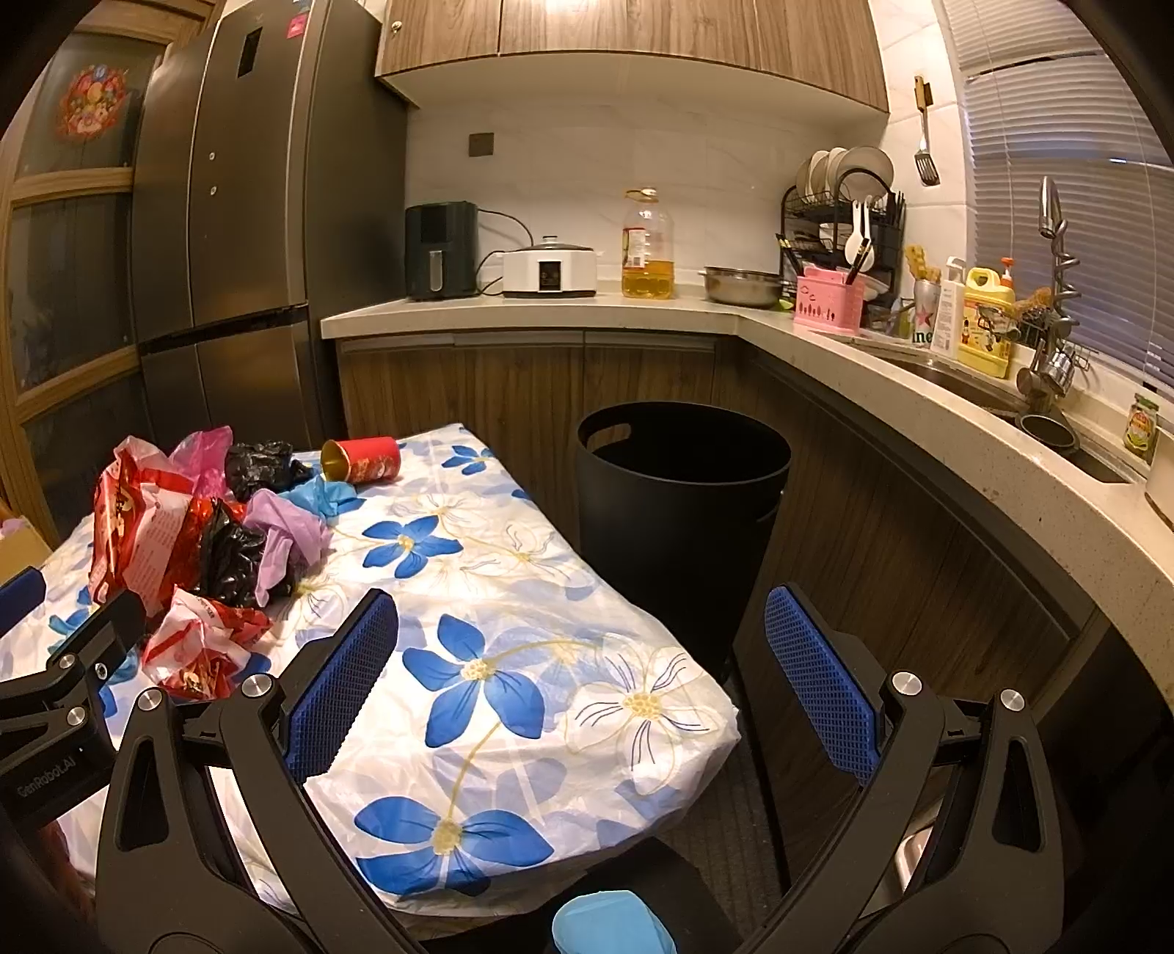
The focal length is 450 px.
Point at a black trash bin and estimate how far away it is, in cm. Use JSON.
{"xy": [679, 501], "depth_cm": 35.5}
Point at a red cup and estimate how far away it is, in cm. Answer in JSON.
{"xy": [368, 459], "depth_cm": 46.5}
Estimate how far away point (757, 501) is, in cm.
36.9
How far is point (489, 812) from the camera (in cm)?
18.6
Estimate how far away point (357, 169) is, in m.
0.924
